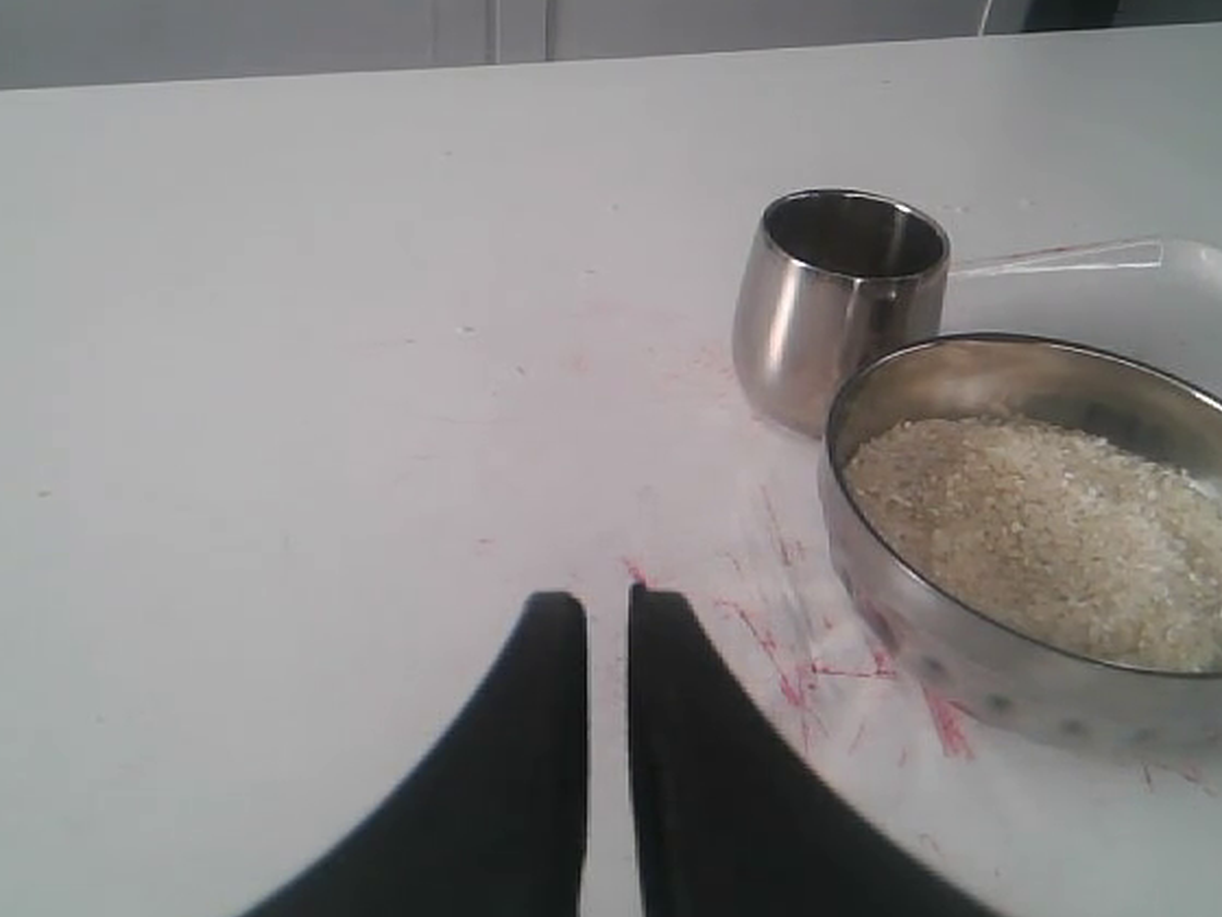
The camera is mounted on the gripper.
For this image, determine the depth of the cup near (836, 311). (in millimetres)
Around 427mm
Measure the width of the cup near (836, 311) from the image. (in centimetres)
Around 7.8cm
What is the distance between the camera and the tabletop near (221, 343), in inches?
Around 19.9in
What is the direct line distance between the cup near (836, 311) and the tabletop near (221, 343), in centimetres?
Around 28.2cm
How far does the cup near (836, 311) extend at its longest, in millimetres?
Around 111mm
